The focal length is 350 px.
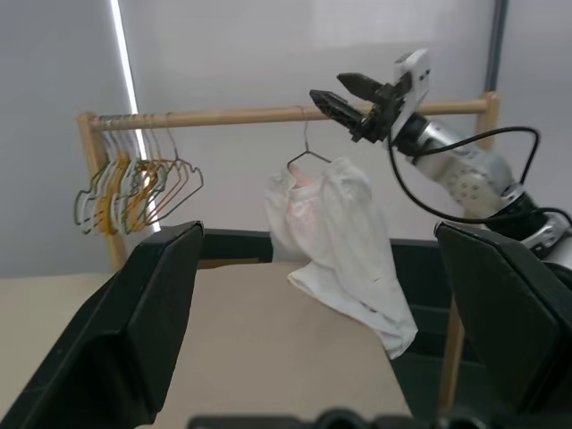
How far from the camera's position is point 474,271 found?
87 millimetres

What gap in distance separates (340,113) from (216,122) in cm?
35.8

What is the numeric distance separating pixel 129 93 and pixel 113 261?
2.630 ft

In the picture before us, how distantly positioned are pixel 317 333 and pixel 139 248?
511mm

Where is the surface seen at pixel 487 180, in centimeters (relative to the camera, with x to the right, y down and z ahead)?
(21.6, -3.8, 37.1)

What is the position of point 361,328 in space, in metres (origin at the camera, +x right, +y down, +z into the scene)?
(0.121, 0.179, 0.557)

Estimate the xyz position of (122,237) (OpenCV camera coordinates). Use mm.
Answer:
(-356, 48, 771)

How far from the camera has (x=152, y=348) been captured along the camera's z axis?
2.67 inches

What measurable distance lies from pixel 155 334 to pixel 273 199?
0.736 metres

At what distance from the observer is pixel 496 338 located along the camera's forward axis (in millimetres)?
77

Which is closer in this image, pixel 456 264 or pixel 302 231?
pixel 456 264

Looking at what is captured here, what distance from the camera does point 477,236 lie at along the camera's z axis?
86mm

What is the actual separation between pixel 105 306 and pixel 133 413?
0.074 feet

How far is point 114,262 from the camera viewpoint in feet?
2.570

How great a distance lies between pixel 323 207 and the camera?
67.6cm

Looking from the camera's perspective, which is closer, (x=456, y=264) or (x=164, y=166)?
(x=456, y=264)

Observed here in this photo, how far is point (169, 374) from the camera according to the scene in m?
0.076

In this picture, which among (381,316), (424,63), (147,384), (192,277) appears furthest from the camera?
(381,316)

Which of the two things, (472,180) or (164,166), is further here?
(164,166)

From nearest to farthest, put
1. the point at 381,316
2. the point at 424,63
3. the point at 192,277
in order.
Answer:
the point at 192,277 → the point at 424,63 → the point at 381,316

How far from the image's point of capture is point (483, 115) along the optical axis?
0.556 meters

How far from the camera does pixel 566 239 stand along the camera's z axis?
0.359 metres

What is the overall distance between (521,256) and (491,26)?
1205mm
